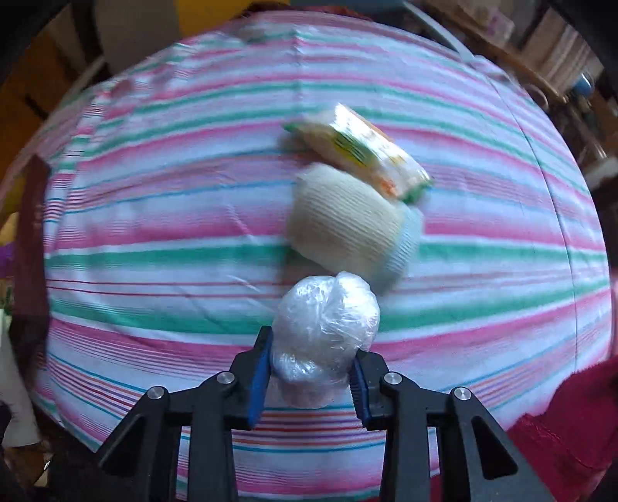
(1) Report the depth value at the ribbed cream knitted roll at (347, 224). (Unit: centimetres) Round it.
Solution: Depth: 11 centimetres.
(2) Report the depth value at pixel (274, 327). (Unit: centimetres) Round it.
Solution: Depth: 10 centimetres.
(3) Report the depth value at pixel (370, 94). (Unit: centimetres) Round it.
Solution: Depth: 19 centimetres.
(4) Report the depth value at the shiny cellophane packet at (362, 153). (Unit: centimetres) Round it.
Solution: Depth: 14 centimetres.
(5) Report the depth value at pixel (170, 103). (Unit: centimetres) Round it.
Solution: Depth: 18 centimetres.
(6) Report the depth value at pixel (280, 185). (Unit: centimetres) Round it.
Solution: Depth: 16 centimetres.
